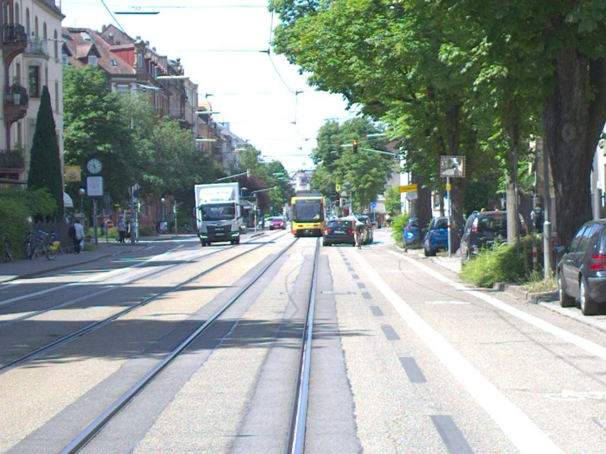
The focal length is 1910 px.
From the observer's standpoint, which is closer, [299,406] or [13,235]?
[299,406]

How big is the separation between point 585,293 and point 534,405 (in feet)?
53.6

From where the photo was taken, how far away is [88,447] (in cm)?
1264

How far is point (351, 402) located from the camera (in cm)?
1504

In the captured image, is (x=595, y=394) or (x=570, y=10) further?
(x=570, y=10)

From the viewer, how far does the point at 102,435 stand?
43.4 ft

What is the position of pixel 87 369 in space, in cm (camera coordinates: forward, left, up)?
(1899, 214, -140)

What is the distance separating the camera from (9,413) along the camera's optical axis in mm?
14694

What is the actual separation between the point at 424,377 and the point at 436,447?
501cm

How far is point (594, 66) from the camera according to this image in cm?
3487

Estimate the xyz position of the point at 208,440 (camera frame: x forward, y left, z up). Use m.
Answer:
(12.67, 0.63, -1.41)

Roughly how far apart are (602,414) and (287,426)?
2.42 metres

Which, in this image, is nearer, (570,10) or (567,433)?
(567,433)

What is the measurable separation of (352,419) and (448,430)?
1143 mm

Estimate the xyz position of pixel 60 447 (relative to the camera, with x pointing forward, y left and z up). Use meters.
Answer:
(12.42, 1.57, -1.42)

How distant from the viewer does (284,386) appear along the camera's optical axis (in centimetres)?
1669

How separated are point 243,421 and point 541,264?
28.2m

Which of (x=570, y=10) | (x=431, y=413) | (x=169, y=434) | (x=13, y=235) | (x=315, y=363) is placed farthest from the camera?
(x=13, y=235)

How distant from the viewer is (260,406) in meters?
15.0

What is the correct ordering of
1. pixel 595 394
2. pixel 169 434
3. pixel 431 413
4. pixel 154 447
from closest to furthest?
1. pixel 154 447
2. pixel 169 434
3. pixel 431 413
4. pixel 595 394

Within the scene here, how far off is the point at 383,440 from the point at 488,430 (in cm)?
81

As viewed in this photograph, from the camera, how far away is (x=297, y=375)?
17795 mm

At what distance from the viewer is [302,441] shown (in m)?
12.8
